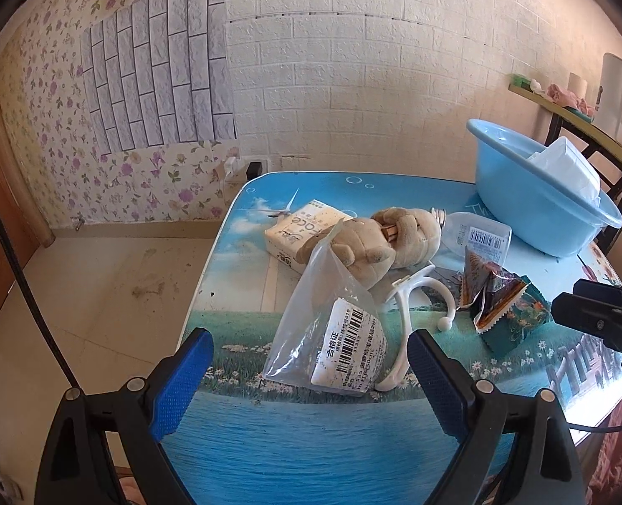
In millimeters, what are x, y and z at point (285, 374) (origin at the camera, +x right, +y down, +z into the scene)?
(-10, 46, 89)

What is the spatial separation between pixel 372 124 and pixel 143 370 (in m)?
1.059

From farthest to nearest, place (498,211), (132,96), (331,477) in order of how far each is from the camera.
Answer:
(132,96), (498,211), (331,477)

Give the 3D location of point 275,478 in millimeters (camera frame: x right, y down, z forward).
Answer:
(-18, 114, 91)

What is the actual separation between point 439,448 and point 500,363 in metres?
0.075

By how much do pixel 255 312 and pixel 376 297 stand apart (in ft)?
0.279

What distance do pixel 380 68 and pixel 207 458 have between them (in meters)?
0.832

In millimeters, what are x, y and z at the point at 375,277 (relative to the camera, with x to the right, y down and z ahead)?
(40, 15, 155)

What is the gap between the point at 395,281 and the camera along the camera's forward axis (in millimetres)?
177

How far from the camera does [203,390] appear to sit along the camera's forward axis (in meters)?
0.126

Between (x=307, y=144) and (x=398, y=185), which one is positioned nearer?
(x=398, y=185)

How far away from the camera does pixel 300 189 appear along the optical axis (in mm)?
293

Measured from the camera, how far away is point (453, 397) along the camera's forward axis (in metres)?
0.064

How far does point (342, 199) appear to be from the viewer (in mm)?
276

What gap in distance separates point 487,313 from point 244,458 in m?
0.180

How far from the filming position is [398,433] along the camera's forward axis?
107 mm

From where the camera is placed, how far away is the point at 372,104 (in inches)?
25.64

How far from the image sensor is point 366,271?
151 millimetres

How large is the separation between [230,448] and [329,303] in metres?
0.097

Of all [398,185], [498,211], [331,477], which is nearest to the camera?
[331,477]

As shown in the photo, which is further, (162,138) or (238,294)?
(162,138)

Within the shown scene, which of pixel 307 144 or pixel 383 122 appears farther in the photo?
pixel 307 144

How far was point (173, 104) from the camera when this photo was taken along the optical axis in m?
0.660
